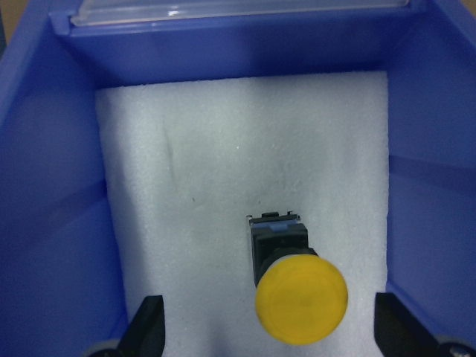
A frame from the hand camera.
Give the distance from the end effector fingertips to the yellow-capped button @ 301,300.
0.028 m.
